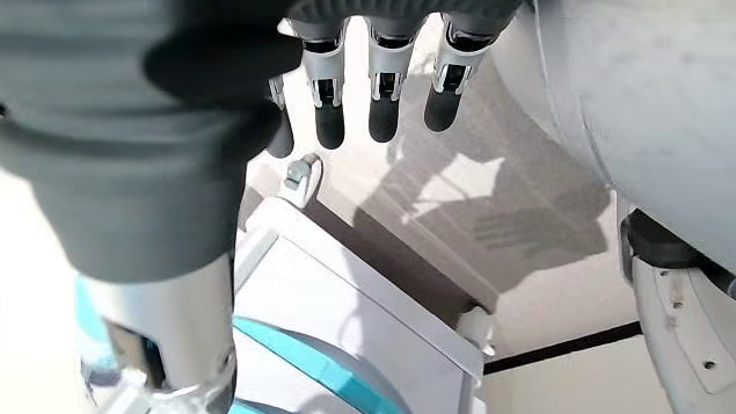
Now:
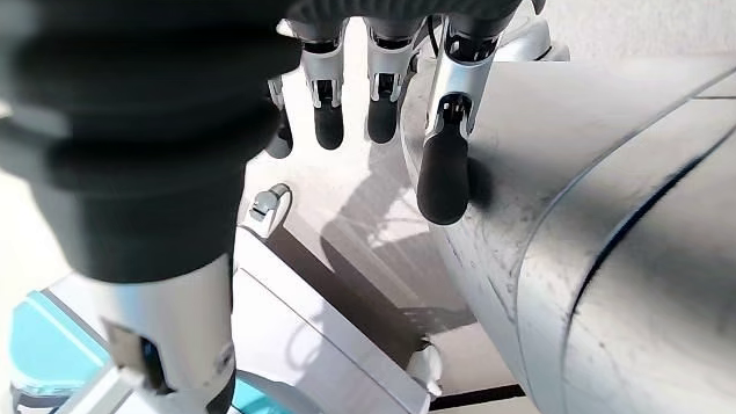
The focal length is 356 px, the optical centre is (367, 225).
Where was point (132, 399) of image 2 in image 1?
hidden
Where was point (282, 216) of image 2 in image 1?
[315, 185]
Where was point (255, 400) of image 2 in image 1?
[314, 363]
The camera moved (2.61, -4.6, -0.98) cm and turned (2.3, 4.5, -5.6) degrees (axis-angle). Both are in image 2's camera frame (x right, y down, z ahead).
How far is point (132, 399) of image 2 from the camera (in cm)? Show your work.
Match in image 1: hidden, so can't triangulate
Depth by eye ≈ 50.9 cm
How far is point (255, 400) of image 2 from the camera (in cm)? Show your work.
Match in image 1: (314, 363)
Lens distortion: small
Corrected for the turn = (314, 363) rotated by (-2.3, -4.5, 5.6) degrees = (269, 375)
Parallax in y = 375 - 400 = -25 px
Pixels from centre = 375 - 225 = 150 px
Depth = (focal length × move down - pixels from centre × move ahead) / parallax = (356 × (-4.6) - 150 × (-0.98)) / (-25) = (-1637.6 - (-147)) / (-25) = -1490.6 / (-25) = 59.6 cm
